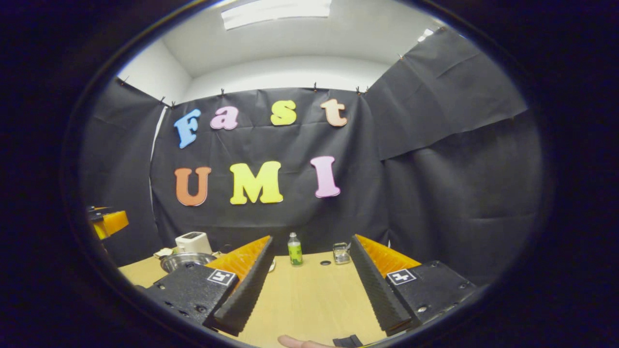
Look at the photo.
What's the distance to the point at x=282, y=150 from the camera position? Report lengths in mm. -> Approximately 1088 millimetres.
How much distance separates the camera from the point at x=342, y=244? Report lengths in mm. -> Approximately 723 millimetres.
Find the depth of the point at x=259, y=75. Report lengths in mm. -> Approximately 1313 millimetres.
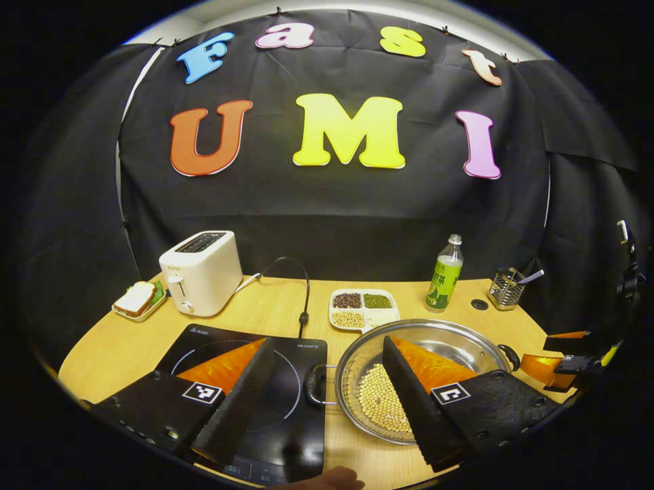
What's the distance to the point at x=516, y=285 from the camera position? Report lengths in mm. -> Approximately 359 millimetres.
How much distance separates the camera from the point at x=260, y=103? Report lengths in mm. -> Approximately 523 millimetres.
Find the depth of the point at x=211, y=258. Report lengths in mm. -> Approximately 408 millimetres.
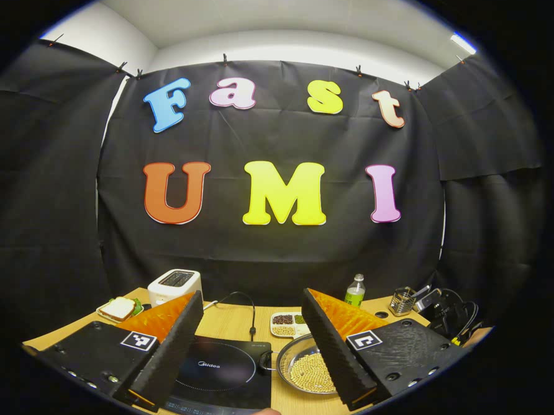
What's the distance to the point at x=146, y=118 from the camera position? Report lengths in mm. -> Approximately 716 millimetres.
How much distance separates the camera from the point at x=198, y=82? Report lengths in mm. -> Approximately 763 millimetres.
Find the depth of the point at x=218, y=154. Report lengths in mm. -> Approximately 776 millimetres.
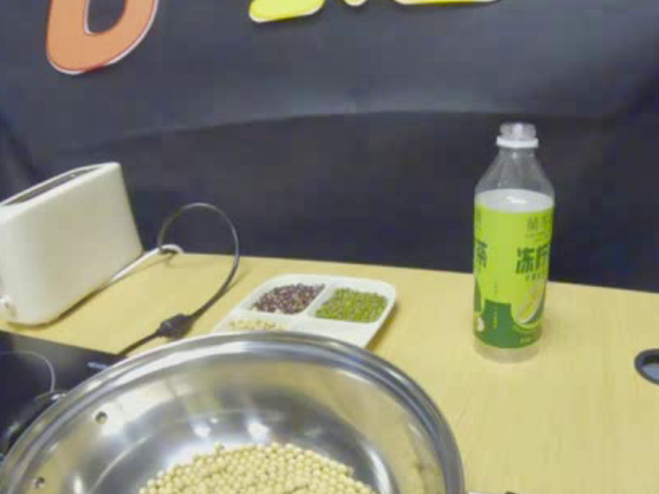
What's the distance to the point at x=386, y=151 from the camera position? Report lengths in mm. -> Approximately 702 millimetres.
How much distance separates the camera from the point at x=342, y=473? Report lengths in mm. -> Approximately 289 millimetres.
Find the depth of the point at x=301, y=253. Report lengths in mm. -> Approximately 814 millimetres.
